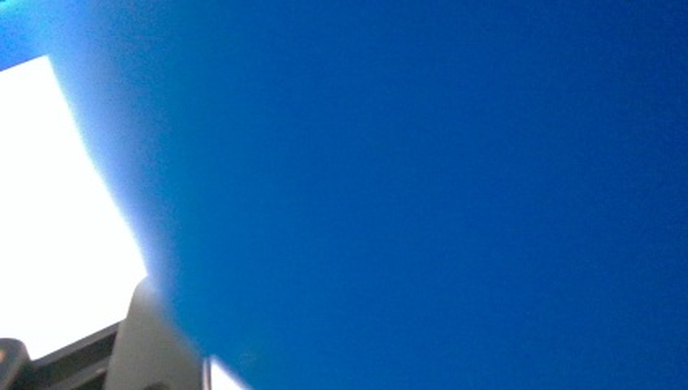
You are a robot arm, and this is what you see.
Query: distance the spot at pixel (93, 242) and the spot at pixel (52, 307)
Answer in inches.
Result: 1.4
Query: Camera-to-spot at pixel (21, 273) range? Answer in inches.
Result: 6.6
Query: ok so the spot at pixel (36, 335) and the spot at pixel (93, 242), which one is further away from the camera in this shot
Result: spot at pixel (93, 242)
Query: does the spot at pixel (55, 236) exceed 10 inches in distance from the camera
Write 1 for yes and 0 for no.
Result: 0
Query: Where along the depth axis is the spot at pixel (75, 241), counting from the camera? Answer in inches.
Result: 7.1
